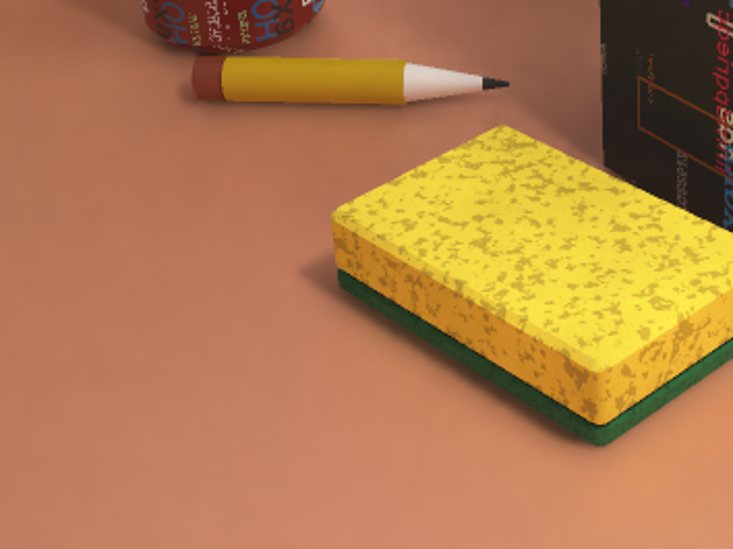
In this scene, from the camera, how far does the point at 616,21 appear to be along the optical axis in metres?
0.484

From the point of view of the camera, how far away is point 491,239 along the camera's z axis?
1.459 feet

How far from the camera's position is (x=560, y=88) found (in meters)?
0.565

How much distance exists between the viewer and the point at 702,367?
0.425m
